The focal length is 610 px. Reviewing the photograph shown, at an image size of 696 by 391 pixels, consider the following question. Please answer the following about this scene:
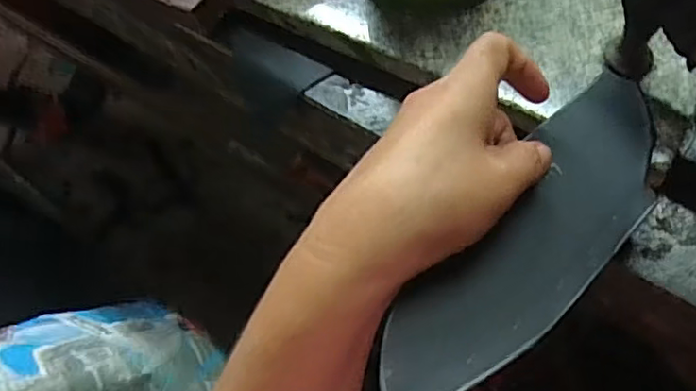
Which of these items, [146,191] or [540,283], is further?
[146,191]

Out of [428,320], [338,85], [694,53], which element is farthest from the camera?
[338,85]

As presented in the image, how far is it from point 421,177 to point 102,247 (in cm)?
109.7

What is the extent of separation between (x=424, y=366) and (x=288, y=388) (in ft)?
0.156

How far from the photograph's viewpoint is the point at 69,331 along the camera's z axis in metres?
0.460

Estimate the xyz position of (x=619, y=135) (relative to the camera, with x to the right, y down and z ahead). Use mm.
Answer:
(142, -31, 292)

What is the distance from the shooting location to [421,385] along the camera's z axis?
212mm

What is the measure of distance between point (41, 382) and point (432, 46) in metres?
0.299

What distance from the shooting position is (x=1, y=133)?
1.341m

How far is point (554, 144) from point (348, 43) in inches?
5.87

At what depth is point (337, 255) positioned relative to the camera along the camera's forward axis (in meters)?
0.218

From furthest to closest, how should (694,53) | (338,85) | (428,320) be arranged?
1. (338,85)
2. (694,53)
3. (428,320)

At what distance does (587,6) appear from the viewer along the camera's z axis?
0.344 metres

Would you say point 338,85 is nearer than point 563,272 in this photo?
No

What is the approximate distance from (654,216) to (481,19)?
6.15 inches

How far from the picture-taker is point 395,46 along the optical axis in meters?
0.357

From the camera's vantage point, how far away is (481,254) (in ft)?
0.799

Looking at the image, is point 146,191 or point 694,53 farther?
point 146,191

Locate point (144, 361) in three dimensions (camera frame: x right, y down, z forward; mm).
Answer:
(-129, 111, 456)

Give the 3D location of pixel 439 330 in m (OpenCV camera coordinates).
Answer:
(0.036, 0.050, 0.226)

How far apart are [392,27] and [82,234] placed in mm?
994

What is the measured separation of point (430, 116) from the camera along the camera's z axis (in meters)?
0.234

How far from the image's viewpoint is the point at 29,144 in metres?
1.383
